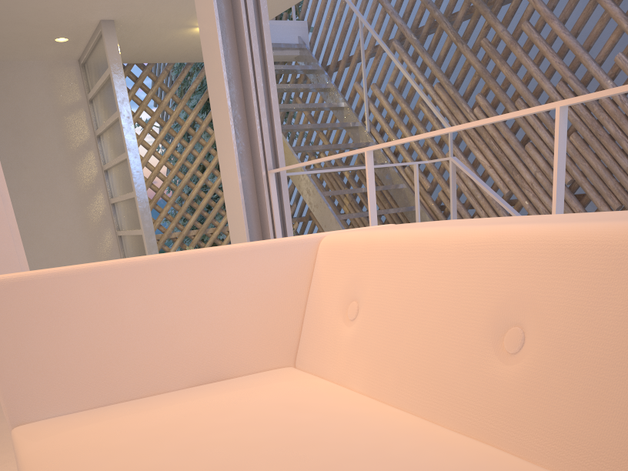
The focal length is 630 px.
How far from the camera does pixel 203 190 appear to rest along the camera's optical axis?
555 centimetres

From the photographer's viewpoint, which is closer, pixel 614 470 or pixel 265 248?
pixel 614 470

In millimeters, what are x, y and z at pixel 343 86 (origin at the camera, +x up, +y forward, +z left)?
(760, 3995, -166)

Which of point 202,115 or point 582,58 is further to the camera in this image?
point 202,115

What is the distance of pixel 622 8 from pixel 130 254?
323 centimetres

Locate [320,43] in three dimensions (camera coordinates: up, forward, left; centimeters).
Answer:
(100, 415, -4)

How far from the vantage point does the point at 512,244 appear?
0.50m

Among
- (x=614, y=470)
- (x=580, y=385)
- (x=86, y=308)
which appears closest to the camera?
(x=614, y=470)

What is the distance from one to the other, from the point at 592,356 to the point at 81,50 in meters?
3.51

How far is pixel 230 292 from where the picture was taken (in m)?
0.74

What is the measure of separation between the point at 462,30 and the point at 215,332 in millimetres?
5389

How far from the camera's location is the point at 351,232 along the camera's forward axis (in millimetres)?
743

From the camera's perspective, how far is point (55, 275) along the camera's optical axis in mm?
664

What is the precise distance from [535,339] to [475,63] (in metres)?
2.80

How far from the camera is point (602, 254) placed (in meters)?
0.42

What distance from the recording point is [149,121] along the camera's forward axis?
4027 mm

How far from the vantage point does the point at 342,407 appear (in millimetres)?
554

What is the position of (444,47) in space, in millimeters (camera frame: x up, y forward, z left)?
(790, 3328, -591)

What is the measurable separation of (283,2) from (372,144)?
0.82 m

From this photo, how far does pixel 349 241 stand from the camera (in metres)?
0.72

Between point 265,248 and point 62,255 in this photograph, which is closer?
point 265,248

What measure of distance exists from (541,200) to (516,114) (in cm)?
178

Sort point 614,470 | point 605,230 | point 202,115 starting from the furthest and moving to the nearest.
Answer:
point 202,115, point 605,230, point 614,470
